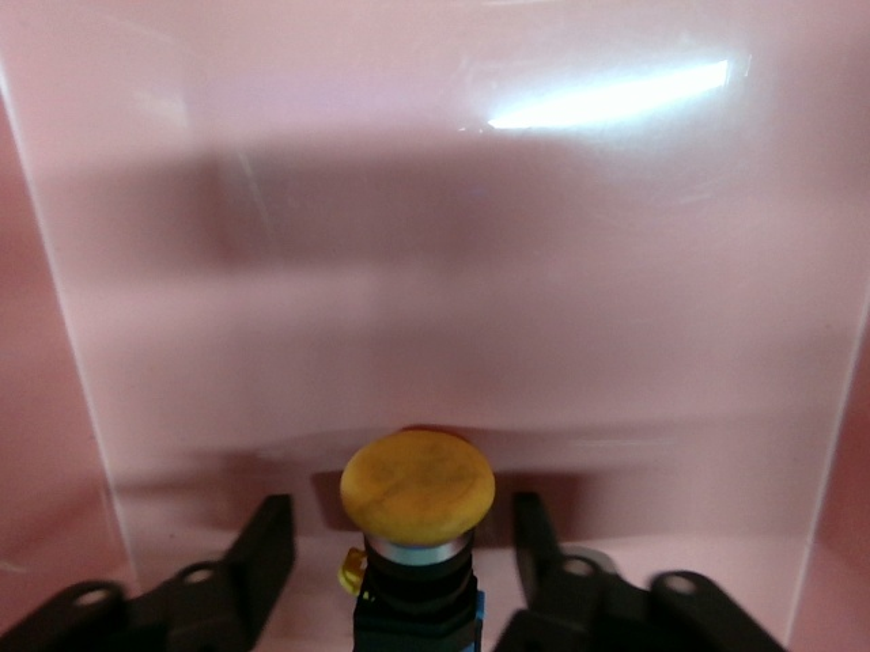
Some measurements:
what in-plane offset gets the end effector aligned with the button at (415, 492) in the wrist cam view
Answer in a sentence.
Translate 0.2 in right and 0.9 in up.
